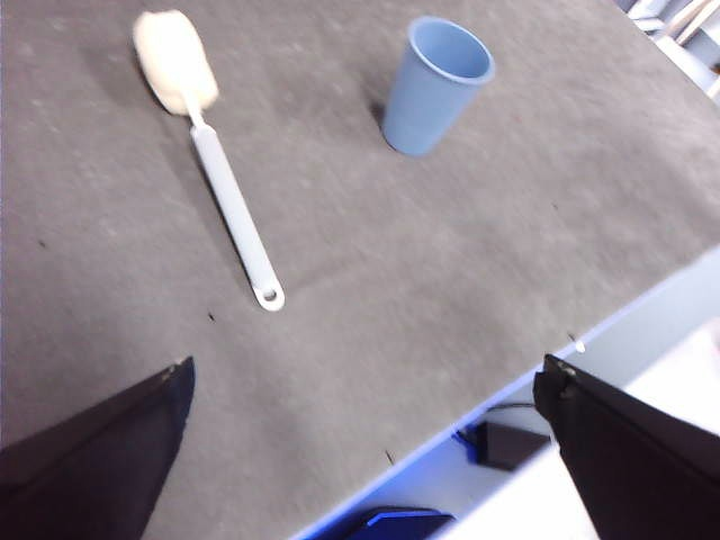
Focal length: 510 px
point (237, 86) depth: 19.6 inches
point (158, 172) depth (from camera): 16.3 inches
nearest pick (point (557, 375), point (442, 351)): point (557, 375)
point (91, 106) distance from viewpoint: 16.8 inches
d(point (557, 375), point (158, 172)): 14.8 inches
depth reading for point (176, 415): 4.7 inches
